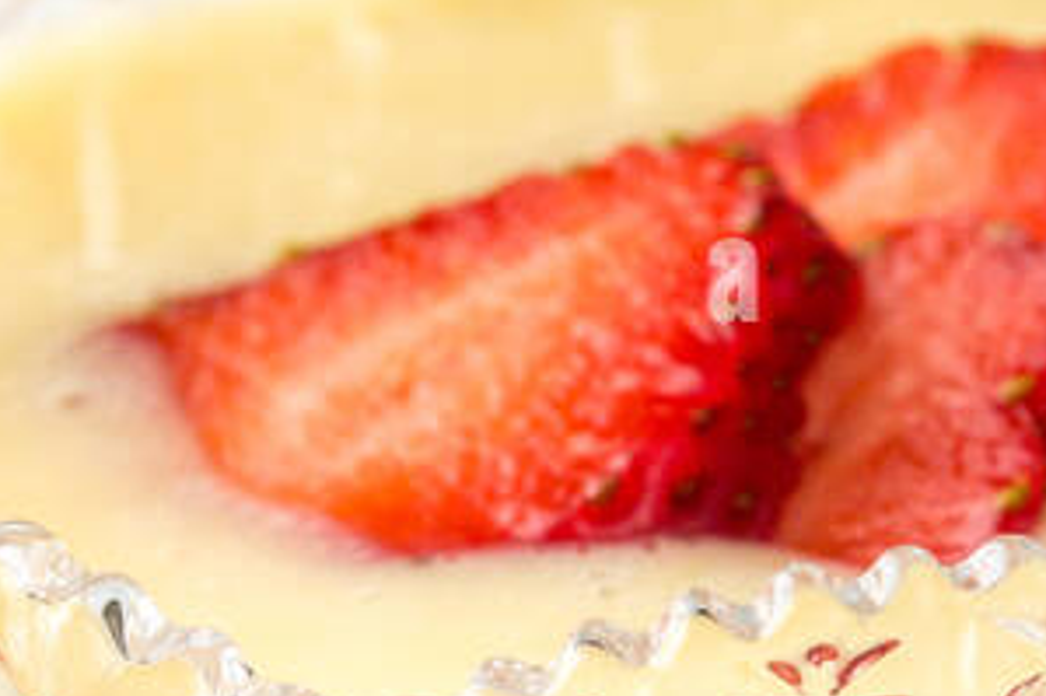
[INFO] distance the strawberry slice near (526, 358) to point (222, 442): 1.6 centimetres.
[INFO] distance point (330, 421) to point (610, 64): 4.5 centimetres.
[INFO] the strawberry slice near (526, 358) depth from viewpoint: 41.3 centimetres.
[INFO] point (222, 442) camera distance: 42.2 centimetres.
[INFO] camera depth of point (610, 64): 45.4 centimetres.
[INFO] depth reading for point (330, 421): 41.7 centimetres.
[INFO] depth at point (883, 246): 42.0 centimetres.
